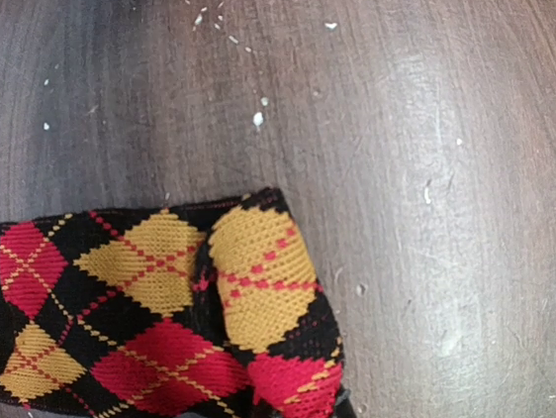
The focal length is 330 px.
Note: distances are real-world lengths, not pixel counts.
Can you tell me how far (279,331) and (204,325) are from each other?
32 millimetres

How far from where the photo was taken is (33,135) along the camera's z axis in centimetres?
11.4

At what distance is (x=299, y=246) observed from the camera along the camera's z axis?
74 millimetres

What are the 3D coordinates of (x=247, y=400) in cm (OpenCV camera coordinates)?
(-1.0, 5.7, 8.9)

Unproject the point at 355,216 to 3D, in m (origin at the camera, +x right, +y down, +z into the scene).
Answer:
(0.024, 0.002, 0.102)

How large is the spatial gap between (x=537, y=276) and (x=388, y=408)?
74 mm

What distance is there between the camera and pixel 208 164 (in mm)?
107

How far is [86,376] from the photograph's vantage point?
0.304 ft

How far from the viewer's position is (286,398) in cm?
6.7

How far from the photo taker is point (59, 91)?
11.4 centimetres

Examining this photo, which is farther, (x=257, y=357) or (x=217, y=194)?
(x=217, y=194)

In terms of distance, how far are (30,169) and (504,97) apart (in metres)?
0.190

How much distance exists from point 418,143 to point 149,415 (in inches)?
5.05

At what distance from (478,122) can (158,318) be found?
0.412 ft

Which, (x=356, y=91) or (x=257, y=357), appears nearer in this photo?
(x=257, y=357)

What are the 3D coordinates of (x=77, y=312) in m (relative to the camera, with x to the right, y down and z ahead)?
(-0.068, 0.034, 0.095)

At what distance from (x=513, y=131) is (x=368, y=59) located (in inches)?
2.38

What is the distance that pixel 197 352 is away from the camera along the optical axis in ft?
0.300

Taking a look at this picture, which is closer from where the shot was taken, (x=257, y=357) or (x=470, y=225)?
(x=257, y=357)

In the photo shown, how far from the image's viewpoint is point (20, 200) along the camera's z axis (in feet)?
0.367

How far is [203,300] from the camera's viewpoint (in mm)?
89
